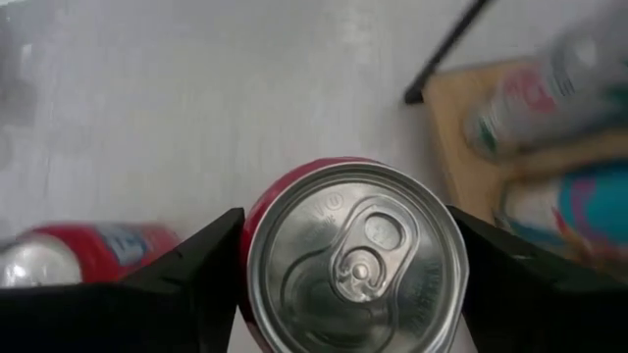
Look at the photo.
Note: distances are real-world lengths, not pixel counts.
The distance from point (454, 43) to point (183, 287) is 21.5 cm.
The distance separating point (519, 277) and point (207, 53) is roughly 31.1 cm.
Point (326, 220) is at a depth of 8.1 cm.
